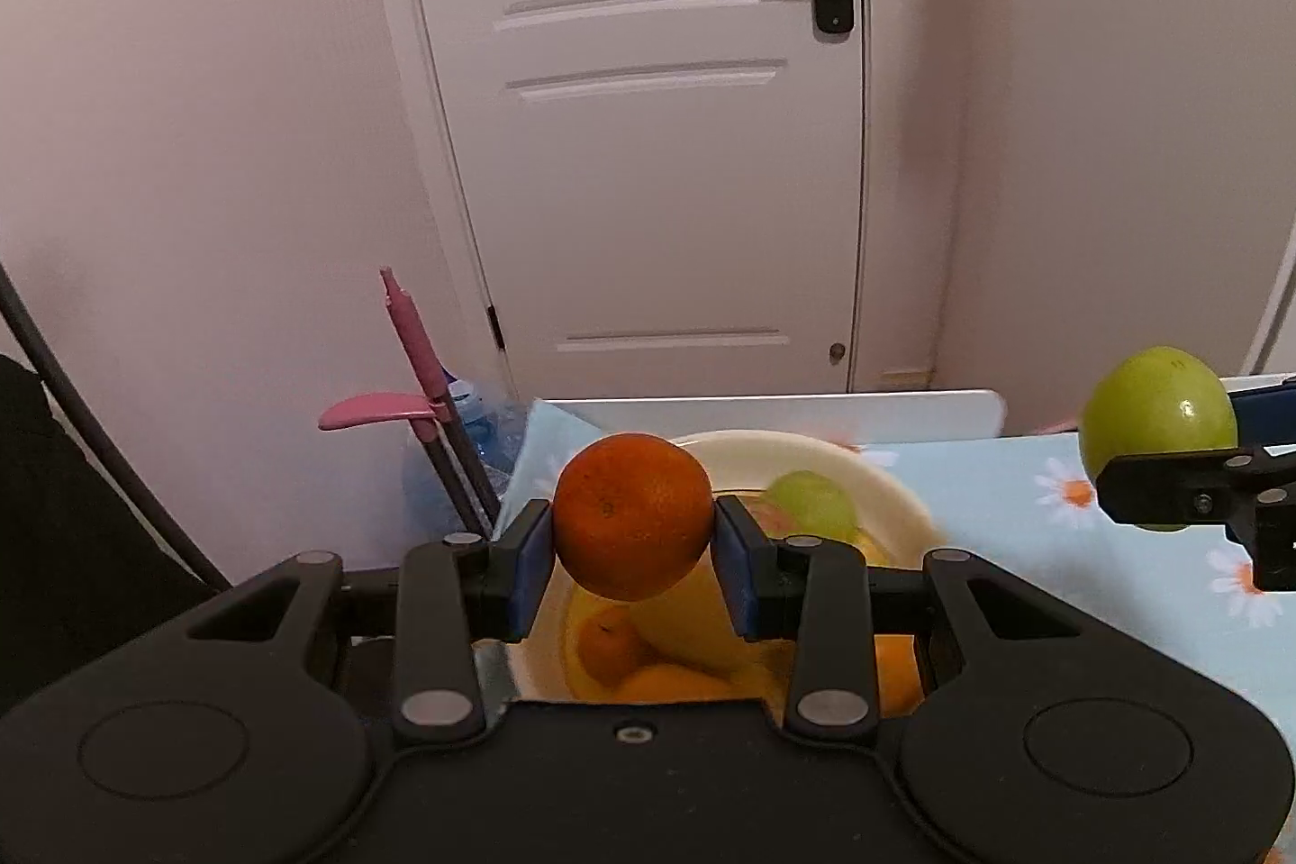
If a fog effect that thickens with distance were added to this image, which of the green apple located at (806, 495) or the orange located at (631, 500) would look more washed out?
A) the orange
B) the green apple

B) the green apple

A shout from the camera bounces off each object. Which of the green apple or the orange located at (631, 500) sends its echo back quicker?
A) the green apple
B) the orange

B) the orange

